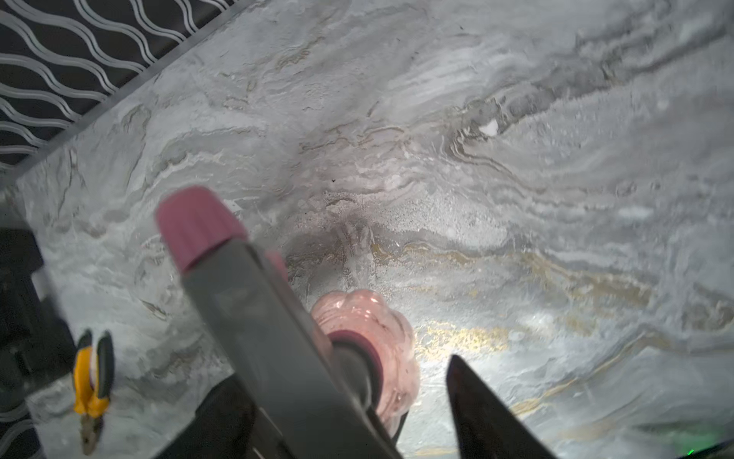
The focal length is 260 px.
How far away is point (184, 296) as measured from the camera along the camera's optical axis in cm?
37.1

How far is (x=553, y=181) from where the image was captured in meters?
0.31

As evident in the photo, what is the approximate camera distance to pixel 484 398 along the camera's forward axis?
0.07 metres

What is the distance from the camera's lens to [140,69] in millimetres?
387

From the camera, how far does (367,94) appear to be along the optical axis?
338mm

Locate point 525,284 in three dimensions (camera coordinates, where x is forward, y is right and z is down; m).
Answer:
(0.318, 0.189, 0.061)

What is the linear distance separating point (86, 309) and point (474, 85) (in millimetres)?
646

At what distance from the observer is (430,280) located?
1.083 ft

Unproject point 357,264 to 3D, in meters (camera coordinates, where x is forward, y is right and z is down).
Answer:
(0.341, -0.014, 0.043)

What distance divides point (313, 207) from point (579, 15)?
0.38m

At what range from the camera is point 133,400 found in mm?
380

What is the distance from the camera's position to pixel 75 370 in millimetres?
372

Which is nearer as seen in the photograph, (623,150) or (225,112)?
(623,150)

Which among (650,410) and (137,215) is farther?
(137,215)

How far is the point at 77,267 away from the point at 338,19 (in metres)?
0.53

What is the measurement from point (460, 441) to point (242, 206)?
35.5cm

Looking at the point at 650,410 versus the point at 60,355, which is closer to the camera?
the point at 650,410
